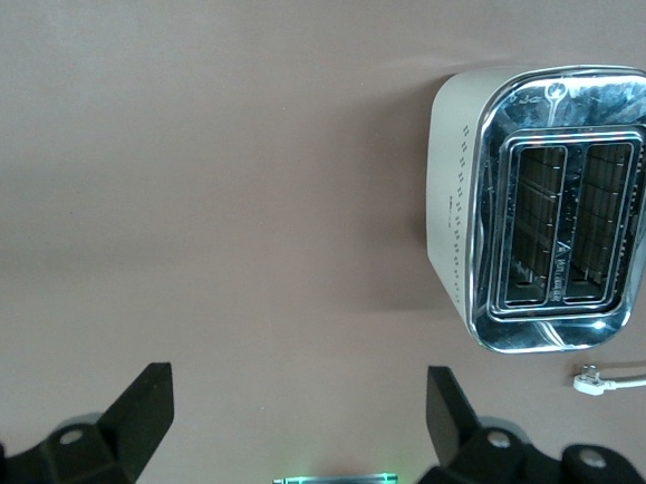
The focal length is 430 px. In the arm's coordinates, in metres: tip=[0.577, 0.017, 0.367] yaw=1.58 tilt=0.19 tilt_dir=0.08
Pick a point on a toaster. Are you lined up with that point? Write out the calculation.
Toaster: pixel (548, 157)
Going straight down, the gripper lands at: (315, 175)
Offset right in the picture ≈ 0.192 m
Offset up in the picture ≈ 0.047 m
Picture right, in the arm's axes = (cos(yaw), sin(yaw)) = (cos(1.58), sin(1.58)) = (-0.009, 1.000)
Picture up, in the arm's axes = (-sin(yaw), cos(yaw)) = (-1.000, -0.009)
Move = offset right × picture right + offset up × picture up = 0.192 × (-0.009, 1.000) + 0.047 × (-1.000, -0.009) = (-0.049, 0.192) m
New position = tip + move = (0.577, 0.017) + (-0.049, 0.192) = (0.528, 0.209) m
Distance to move = √((-0.049)² + 0.192²) = 0.198 m
Lined up (within 0.02 m)? 0.198 ≥ 0.02, so no
